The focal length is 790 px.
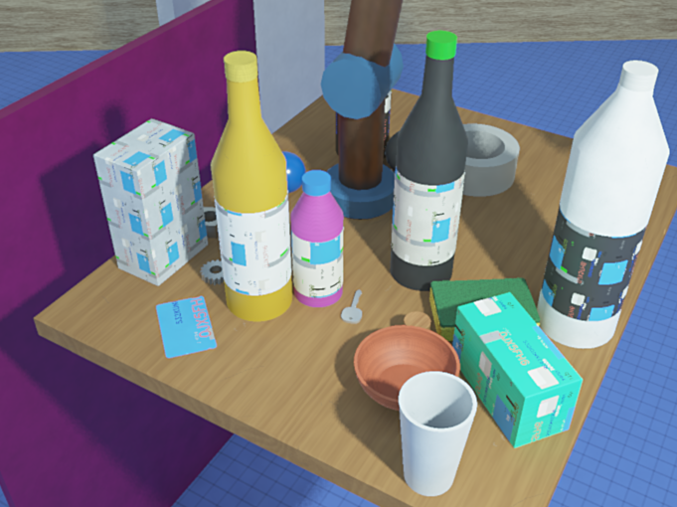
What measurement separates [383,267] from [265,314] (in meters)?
0.165

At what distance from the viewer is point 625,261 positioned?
0.794 m

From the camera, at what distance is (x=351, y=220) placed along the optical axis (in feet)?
3.429

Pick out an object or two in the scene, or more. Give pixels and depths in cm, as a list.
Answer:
- bottle (429, 175): 83.4 cm
- bowl (401, 360): 84.2 cm
- key (352, 311): 90.5 cm
- box (153, 200): 88.0 cm

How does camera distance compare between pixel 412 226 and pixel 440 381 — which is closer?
pixel 440 381

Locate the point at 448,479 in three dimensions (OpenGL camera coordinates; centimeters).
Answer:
(9.9, -20.2, -71.1)

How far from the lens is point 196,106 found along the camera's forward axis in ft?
4.450

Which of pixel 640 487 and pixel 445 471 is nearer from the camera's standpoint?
pixel 445 471

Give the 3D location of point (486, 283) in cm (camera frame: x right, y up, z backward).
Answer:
(16.9, -3.5, -90.6)

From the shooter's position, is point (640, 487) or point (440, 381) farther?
point (640, 487)

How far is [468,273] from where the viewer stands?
0.962 meters

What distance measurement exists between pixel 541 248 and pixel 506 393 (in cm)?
30.4

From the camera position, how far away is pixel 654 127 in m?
0.717

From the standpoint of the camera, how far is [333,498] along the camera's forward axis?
1.764 metres

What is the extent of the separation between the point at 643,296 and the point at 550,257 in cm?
158.6

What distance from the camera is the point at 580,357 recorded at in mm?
855

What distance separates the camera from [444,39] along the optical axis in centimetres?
77.2

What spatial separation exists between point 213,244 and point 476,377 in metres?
0.384
